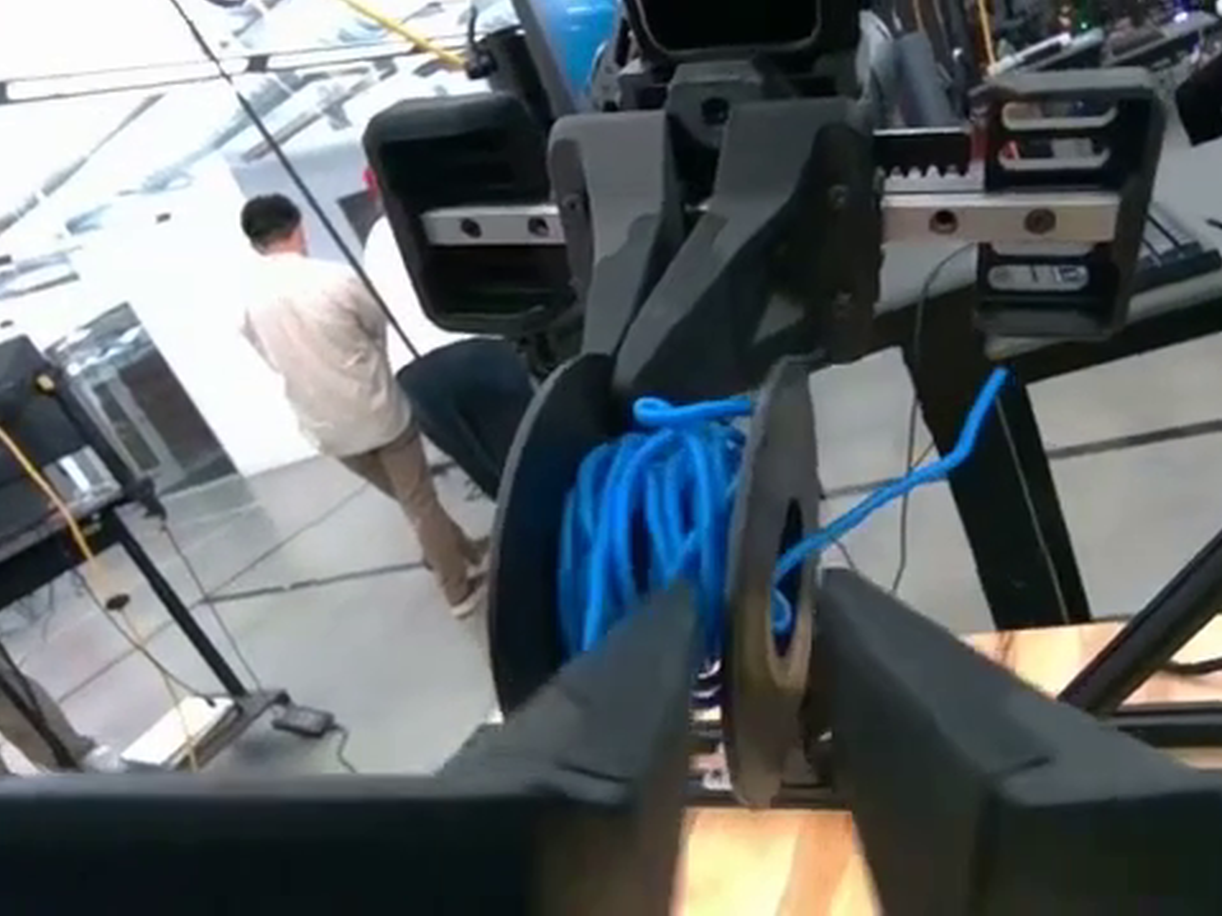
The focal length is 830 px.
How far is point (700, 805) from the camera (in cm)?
63.3
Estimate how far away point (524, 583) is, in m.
0.106
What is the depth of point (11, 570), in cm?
235.0
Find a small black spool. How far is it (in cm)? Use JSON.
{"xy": [776, 498], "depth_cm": 11.2}
